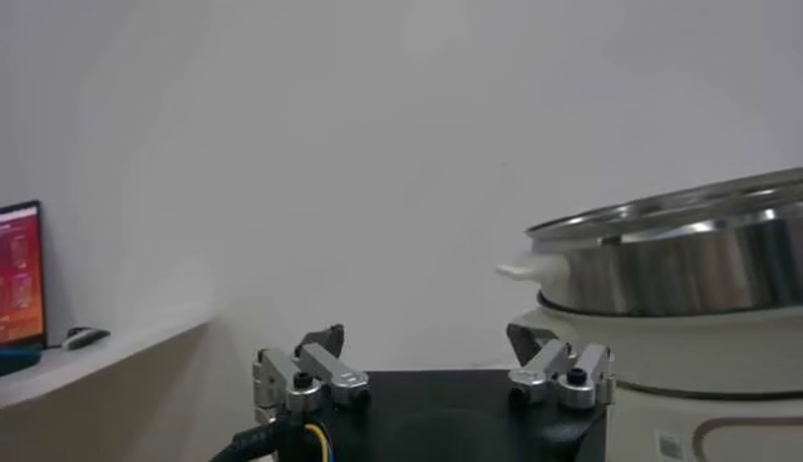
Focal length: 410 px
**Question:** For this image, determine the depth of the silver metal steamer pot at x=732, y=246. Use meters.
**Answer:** 0.259 meters

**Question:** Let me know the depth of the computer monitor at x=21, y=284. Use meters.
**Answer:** 0.662 meters

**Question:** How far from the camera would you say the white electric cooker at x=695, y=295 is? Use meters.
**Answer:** 0.271 meters

